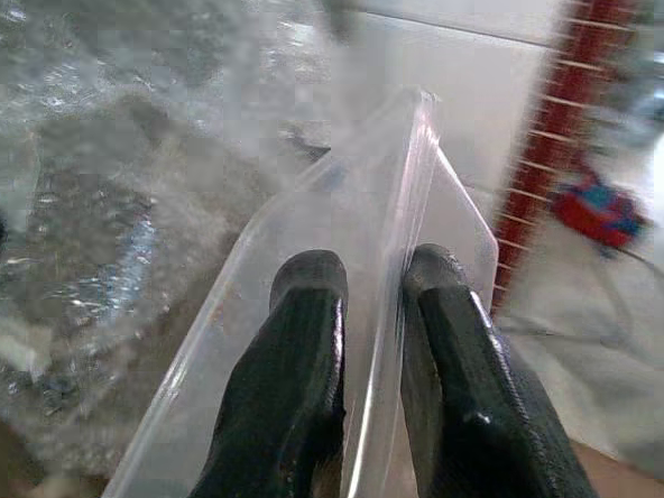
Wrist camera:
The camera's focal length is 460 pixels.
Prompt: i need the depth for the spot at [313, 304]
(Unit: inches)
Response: 2.8in.

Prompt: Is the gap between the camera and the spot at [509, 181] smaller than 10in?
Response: No.

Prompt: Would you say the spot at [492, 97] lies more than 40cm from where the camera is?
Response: Yes.

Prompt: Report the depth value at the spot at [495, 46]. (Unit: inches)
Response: 23.2in.

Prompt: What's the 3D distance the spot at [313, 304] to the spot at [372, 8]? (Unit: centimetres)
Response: 66.7cm.

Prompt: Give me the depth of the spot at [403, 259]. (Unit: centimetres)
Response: 9.5cm.

